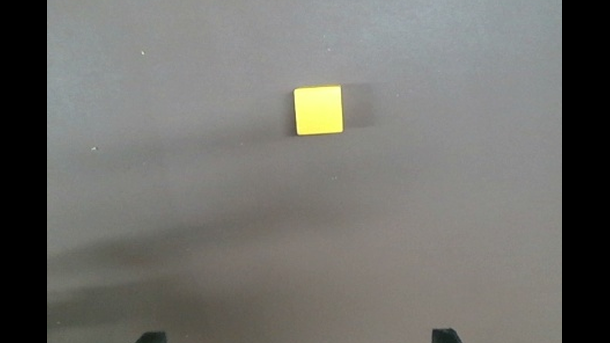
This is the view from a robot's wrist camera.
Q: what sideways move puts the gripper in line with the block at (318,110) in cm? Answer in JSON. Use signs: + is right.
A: {"right_cm": 0.1}
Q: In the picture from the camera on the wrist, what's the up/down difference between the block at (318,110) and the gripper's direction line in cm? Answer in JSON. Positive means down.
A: {"down_cm": -9.1}
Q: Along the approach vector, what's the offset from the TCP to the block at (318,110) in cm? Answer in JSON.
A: {"estimate_cm": 35.1}
